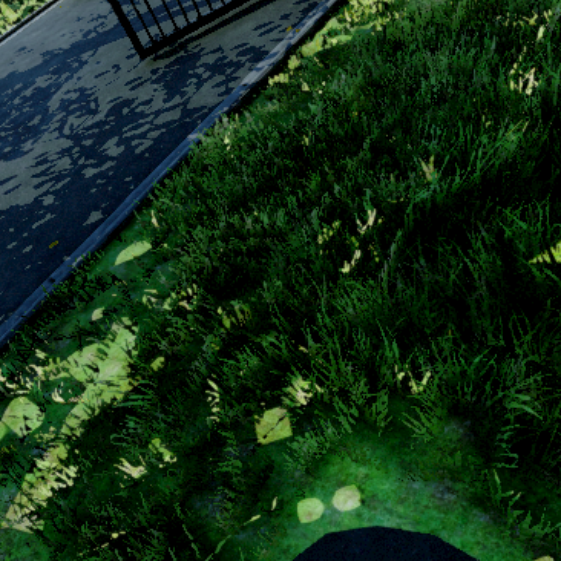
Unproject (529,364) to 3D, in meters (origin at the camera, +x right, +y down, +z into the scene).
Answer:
(1.21, 0.41, 2.29)

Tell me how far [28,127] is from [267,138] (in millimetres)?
3786

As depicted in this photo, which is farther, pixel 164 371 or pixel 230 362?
pixel 164 371

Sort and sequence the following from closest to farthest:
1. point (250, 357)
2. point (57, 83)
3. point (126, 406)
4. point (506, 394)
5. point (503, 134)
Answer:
point (506, 394) → point (250, 357) → point (126, 406) → point (503, 134) → point (57, 83)

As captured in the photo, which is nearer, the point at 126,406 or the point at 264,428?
the point at 264,428

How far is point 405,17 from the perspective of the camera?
16.1 feet

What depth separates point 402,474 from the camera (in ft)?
6.99

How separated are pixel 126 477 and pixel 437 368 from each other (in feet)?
5.54

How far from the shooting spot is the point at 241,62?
5.67 metres

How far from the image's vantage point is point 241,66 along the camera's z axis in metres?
5.60

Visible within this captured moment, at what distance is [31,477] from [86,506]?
19.7 inches

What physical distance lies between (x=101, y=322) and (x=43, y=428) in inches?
32.1

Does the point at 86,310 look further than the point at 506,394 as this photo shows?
Yes

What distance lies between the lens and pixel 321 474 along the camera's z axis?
88.8 inches

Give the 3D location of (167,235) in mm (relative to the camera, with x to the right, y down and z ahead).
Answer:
(-885, -345, 4012)

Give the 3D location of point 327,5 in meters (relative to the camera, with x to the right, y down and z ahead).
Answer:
(0.55, -3.07, 5.76)

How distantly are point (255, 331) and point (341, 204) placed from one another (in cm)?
107

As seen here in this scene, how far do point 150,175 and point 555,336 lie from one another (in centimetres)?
378

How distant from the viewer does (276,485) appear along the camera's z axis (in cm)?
230

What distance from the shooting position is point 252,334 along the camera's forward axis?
2.84m

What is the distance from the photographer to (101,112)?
6.02 meters

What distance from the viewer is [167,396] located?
2.70m

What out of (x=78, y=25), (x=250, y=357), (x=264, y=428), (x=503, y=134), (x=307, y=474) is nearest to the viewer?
(x=307, y=474)
